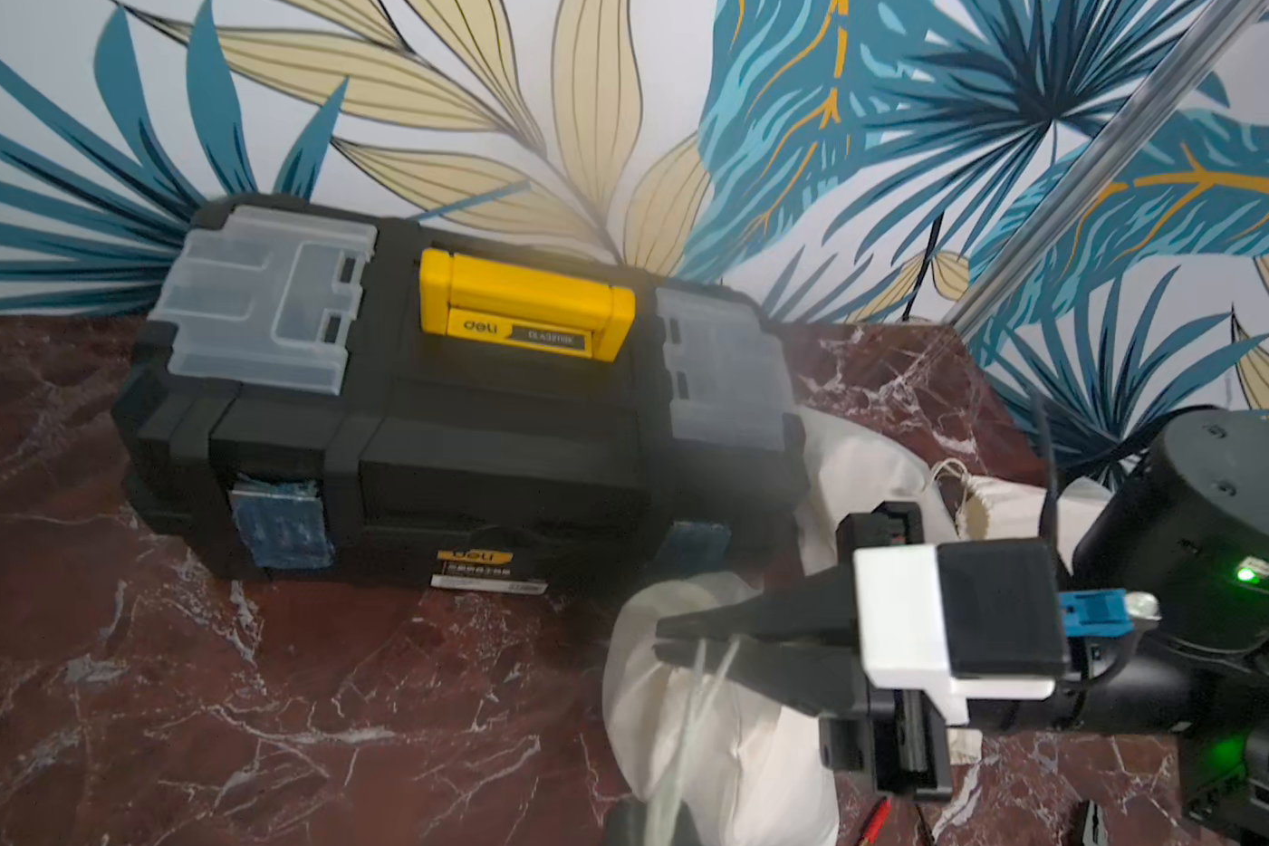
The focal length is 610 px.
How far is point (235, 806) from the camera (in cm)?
37.1
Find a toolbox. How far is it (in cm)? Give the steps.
Position in the image: (407, 403)
Edge pixels: (126, 381), (795, 415)
Span in the image = sqrt((795 - 126)^2 + (415 - 381)^2) = 670 px
True span: about 38.5 cm
Distance from the camera = focal length * true span / span in the image = 610 * 38.5 / 670 = 35.1 cm
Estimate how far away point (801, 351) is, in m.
0.773
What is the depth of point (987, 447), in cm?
78.7
